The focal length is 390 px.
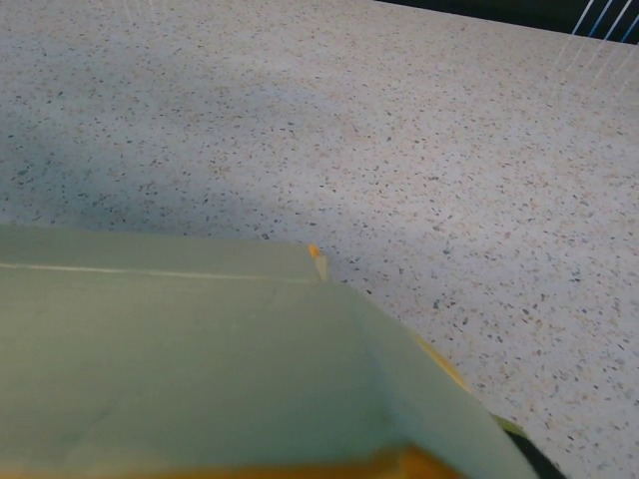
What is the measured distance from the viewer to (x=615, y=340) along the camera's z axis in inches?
7.74

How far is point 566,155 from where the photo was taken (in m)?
0.29

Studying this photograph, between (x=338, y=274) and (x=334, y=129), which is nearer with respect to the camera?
(x=338, y=274)

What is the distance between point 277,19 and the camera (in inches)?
15.29

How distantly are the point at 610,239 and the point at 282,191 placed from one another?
0.676ft

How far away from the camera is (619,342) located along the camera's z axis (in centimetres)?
19.6

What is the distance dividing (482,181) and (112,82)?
284mm

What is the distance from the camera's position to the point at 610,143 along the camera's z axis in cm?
30.5

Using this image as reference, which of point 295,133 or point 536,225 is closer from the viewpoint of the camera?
point 536,225

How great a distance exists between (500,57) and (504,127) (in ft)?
0.40

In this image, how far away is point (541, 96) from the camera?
34.0 cm

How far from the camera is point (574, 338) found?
0.20 meters

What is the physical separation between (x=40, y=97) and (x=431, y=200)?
0.935 feet

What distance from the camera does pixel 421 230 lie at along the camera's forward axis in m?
0.23

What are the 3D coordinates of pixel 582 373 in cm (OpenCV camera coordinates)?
(12.5, 6.2, 18.4)

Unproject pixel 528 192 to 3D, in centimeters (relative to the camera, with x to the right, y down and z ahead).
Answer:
(13.9, -3.5, 26.1)

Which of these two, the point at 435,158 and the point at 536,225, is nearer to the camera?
the point at 536,225

